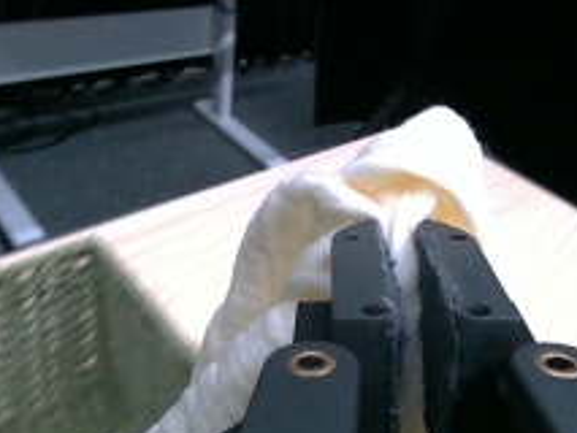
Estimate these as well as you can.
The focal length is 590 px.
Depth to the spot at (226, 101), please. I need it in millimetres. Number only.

2017

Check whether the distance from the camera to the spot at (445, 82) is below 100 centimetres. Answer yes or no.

No.

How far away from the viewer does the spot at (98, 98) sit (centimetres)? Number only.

212.4

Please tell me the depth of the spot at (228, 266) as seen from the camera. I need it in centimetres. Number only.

48.7

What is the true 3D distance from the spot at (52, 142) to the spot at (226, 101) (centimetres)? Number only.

55.3

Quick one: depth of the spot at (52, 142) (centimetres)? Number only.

189.2

